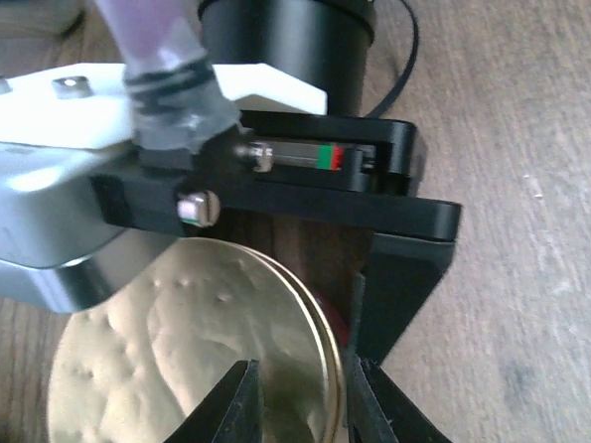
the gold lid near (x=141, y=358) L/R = left
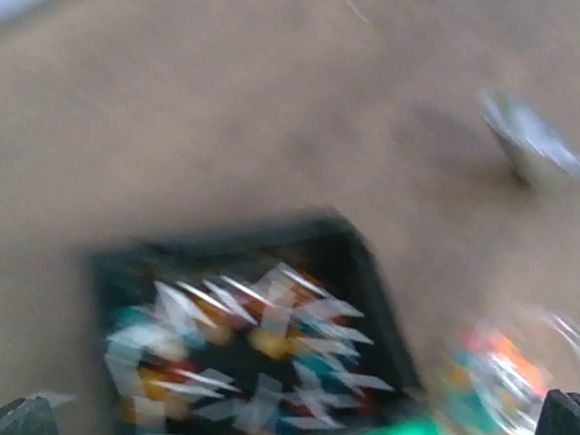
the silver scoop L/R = right
